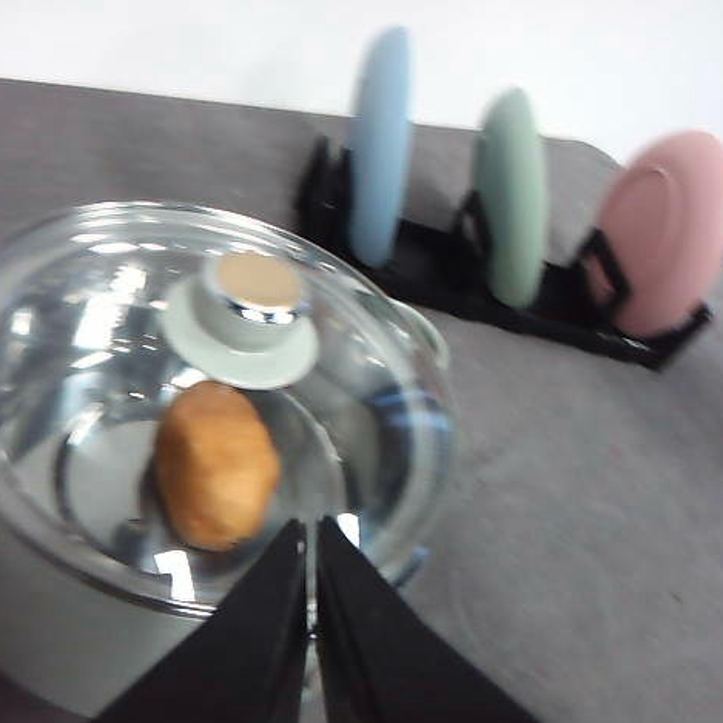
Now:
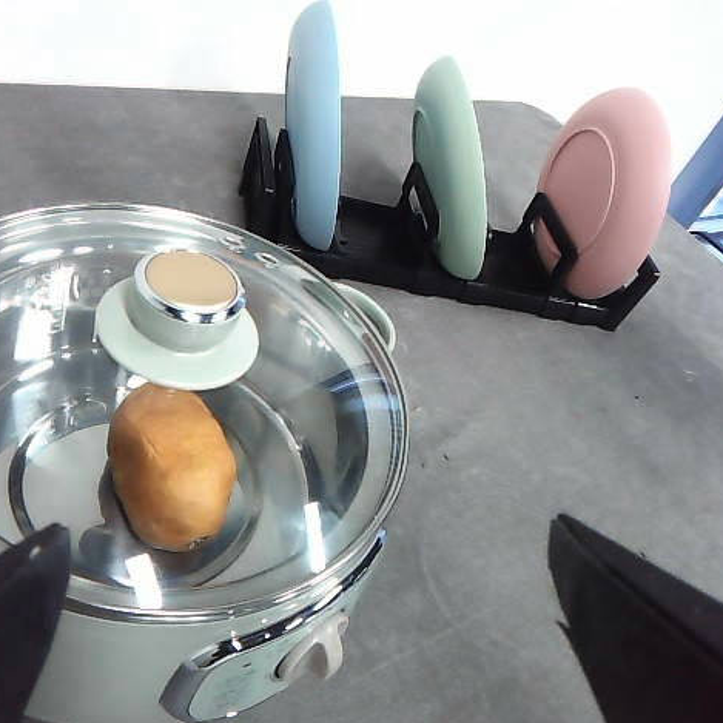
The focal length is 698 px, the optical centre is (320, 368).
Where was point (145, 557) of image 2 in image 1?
[180, 554]
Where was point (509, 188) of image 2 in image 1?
[562, 223]
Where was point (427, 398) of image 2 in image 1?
[466, 422]
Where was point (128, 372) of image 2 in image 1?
[182, 369]
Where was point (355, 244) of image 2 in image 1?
[404, 265]
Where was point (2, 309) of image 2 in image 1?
[68, 296]
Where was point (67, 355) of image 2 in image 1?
[122, 349]
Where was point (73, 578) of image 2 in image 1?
[117, 564]
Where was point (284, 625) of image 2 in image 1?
hidden
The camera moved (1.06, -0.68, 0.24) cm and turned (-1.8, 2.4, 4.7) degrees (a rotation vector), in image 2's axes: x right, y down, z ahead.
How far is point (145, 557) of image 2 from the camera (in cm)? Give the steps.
Match in image 1: (180, 554)
Lens distortion: small
Corrected for the turn = (180, 554) rotated by (1.8, -2.4, -4.7) degrees = (166, 544)
Parallax in x = 166 - 145 = 21 px
Pixels from centre = 166 - 320 = -154 px
Depth = (focal length * move right - pixels from centre * move ahead) / parallax = (698 * 1.06 - (-154) * 0.24) / 21 = (739.88 - (-36.96)) / 21 = 776.84 / 21 = 37.0 cm
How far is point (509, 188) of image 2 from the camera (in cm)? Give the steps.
Match in image 1: (562, 223)
Lens distortion: small
Corrected for the turn = (562, 223) rotated by (1.8, -2.4, -4.7) degrees = (518, 184)
Parallax in x = 518 - 509 = 9 px, too small to triangulate
Depth ~ 91.5 cm
